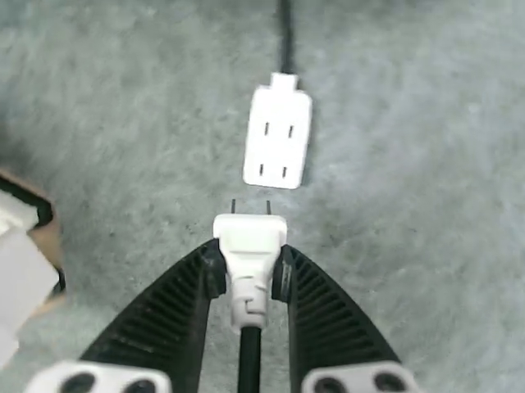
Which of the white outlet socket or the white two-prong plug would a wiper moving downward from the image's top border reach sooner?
The white outlet socket.

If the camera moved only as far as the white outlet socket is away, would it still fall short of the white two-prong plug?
No.

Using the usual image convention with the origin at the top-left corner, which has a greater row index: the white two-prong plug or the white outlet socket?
The white two-prong plug.

